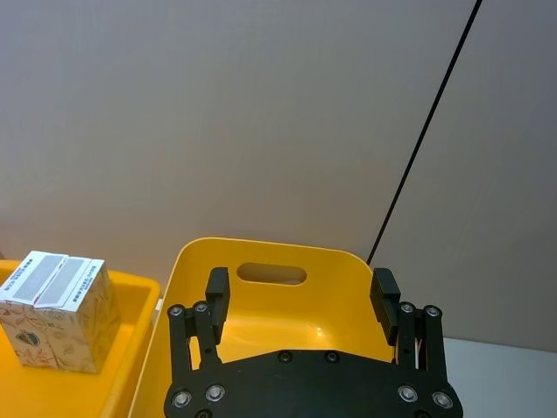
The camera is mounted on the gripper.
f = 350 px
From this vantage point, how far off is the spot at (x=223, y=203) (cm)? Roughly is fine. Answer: 36cm.
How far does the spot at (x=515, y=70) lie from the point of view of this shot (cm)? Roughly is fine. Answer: 27cm.
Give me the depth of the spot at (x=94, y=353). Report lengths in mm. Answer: 323mm.
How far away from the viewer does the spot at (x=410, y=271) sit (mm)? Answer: 400mm.
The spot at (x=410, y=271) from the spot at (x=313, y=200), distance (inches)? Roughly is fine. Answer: 6in.
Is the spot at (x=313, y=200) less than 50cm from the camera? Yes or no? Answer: Yes.
